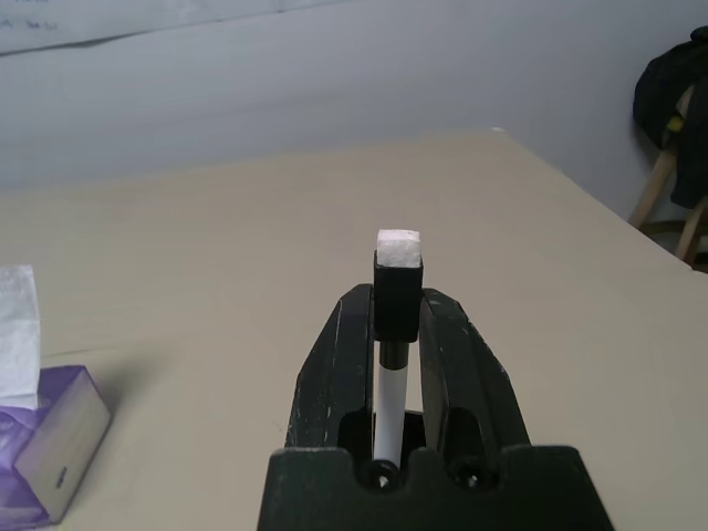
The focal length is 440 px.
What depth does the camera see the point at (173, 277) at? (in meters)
0.572

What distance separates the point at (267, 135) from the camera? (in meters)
1.339

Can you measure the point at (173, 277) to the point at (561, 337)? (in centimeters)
46.3

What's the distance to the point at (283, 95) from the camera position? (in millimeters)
1281

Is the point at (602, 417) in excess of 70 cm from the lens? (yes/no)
No.

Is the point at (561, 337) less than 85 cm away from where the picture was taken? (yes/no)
Yes.

